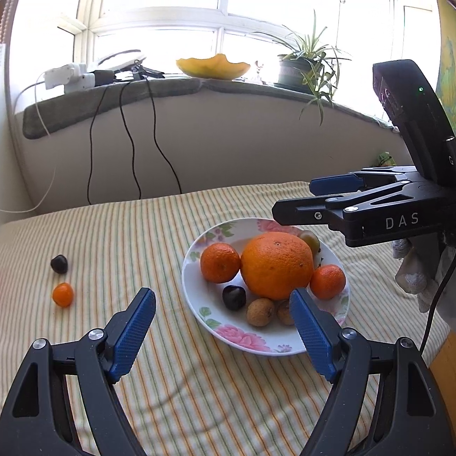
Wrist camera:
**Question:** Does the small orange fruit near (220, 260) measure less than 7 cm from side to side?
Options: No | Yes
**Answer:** Yes

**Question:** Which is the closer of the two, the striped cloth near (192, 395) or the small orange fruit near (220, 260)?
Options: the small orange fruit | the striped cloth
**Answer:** the striped cloth

